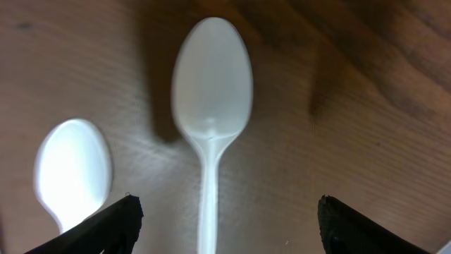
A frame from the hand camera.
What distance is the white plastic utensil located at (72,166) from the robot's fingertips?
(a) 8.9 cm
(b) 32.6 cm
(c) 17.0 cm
a
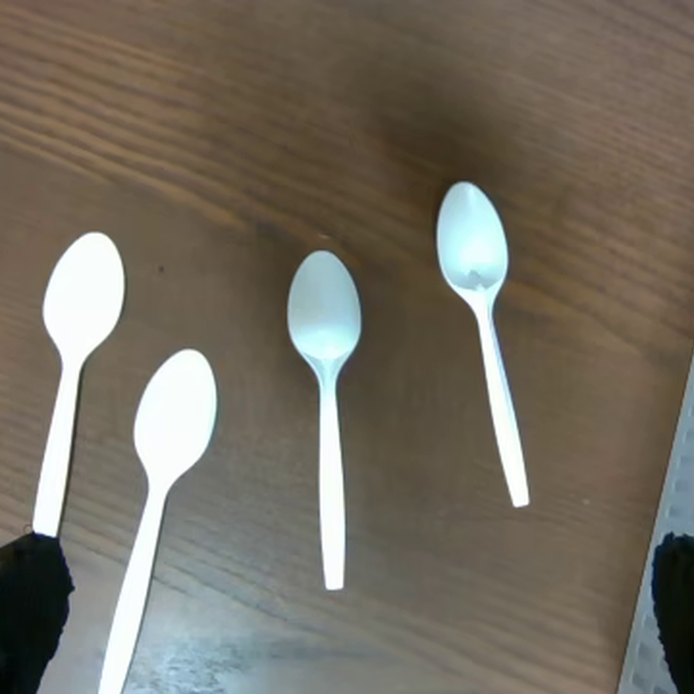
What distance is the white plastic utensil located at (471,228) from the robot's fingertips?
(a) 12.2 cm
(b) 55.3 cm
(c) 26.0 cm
c
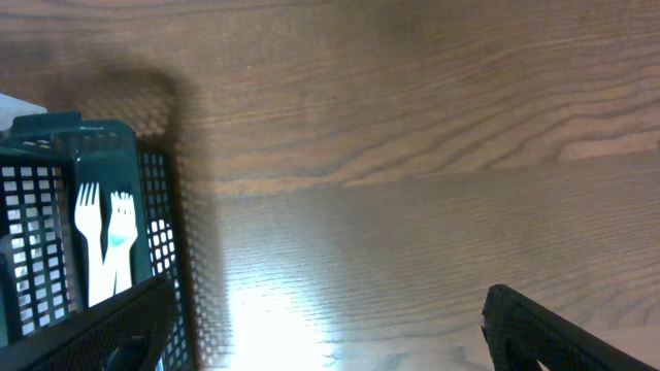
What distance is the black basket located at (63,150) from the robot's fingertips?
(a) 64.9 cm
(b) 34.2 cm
b
